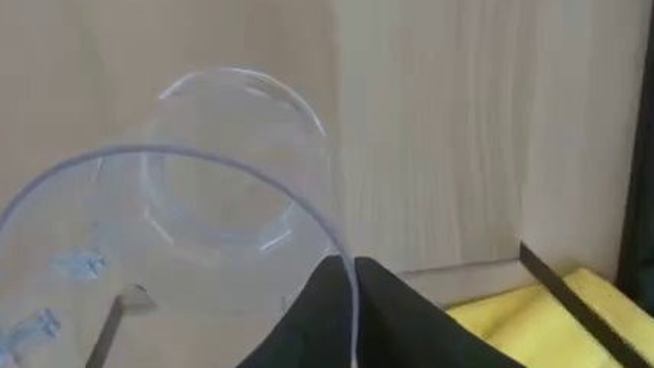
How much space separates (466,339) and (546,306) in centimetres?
27.1

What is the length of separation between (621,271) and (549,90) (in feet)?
0.44

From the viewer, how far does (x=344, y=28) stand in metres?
0.20

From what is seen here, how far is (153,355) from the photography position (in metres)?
0.30

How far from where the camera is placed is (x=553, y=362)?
0.31m

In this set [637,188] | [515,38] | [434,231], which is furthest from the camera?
[637,188]

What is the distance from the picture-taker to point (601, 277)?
12.90 inches

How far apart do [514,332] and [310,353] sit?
0.29 metres

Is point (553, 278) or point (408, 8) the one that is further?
point (553, 278)

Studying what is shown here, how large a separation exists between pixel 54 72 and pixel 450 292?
253 millimetres

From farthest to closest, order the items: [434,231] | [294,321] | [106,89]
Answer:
1. [434,231]
2. [106,89]
3. [294,321]

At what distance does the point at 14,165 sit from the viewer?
24.7 cm

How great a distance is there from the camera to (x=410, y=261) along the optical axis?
24.9 centimetres

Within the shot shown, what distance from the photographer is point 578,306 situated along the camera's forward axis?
0.695 ft

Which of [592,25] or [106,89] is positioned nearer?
[106,89]

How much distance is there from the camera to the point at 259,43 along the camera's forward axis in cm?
20.1

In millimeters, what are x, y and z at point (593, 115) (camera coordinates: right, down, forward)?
(147, -38, 286)

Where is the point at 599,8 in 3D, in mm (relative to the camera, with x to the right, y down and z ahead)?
(138, -89, 264)

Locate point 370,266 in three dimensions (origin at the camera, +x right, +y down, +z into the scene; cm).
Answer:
(0.8, 1.6, 9.8)

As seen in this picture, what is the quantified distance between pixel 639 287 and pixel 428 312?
0.29 meters

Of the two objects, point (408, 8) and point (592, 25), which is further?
point (592, 25)

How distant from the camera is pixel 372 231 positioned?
23.9 centimetres
